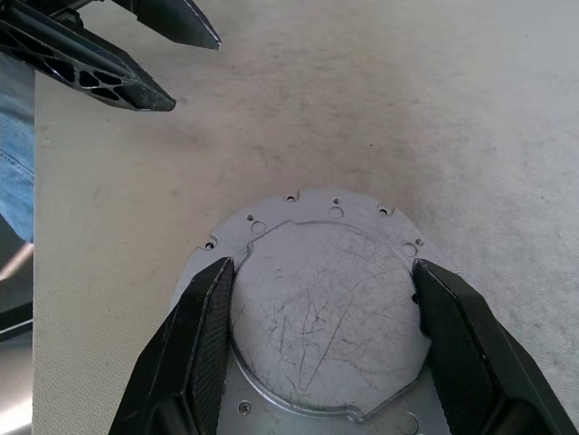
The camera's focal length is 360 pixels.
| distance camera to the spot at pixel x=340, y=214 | 0.12 meters |
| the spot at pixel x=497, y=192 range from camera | 0.17 meters |
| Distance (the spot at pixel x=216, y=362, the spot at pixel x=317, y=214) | 0.06 meters |
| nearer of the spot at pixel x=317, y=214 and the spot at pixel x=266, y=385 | the spot at pixel x=266, y=385 |
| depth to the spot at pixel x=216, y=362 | 0.08 meters |
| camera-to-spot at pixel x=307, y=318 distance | 0.09 meters |
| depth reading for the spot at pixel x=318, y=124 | 0.21 meters |
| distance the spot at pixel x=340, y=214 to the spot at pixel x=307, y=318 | 0.04 meters |
